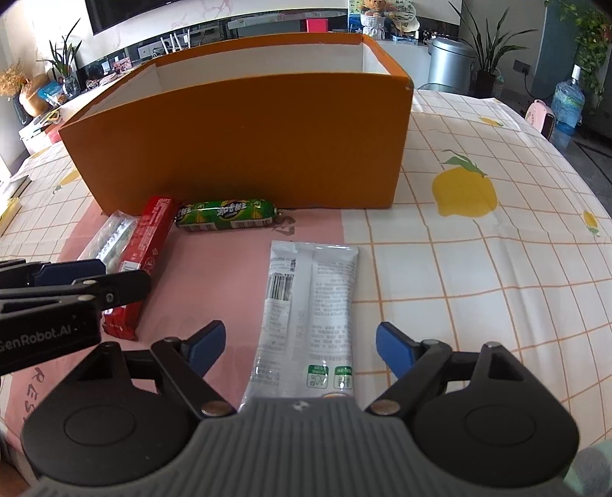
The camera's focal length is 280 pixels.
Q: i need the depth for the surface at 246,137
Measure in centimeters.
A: roughly 18.7 cm
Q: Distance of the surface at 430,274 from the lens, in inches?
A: roughly 7.7 in
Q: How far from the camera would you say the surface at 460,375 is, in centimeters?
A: roughly 8.0 cm
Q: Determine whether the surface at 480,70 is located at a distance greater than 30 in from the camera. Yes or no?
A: yes
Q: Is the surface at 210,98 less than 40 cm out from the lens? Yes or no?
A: yes
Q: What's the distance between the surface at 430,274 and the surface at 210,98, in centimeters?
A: roughly 19.8 cm
